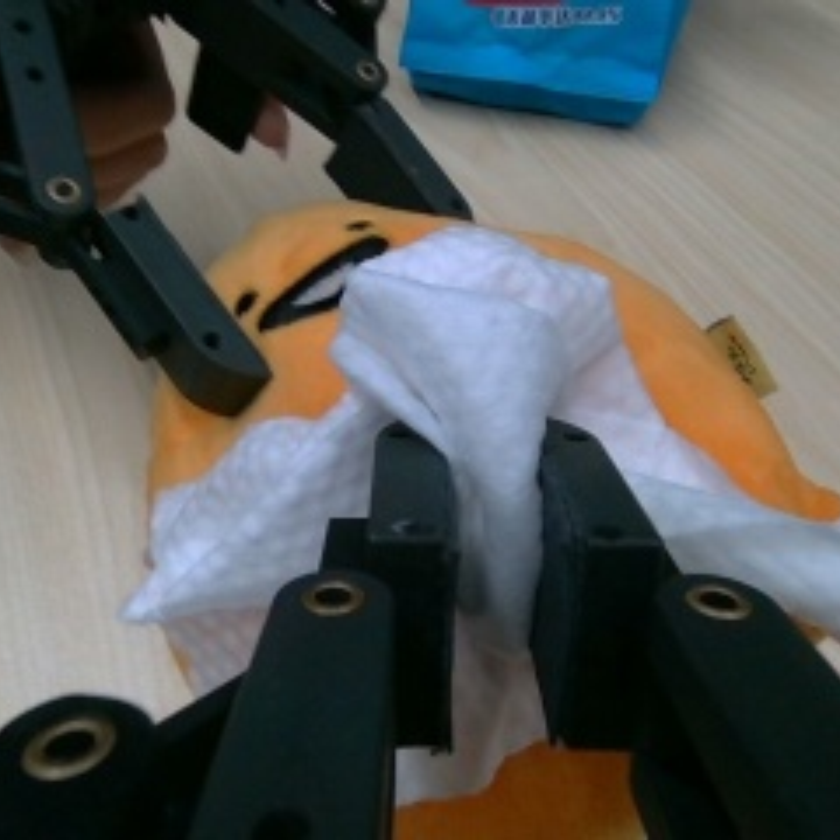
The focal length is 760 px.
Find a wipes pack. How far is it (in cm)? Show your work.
Pixel: (551, 57)
Endpoints: (404, 63), (663, 63)
Apparent size = 663 - 404 = 259 px
Physical size: about 10.7 cm
Depth = focal length * physical size / apparent size = 760 * 10.7 / 259 = 31.4 cm
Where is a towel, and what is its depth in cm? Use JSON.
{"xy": [481, 348], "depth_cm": 8.6}
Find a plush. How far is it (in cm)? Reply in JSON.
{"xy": [558, 796], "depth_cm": 8.9}
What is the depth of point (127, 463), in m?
0.23
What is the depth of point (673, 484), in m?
0.10
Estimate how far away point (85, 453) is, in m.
0.23
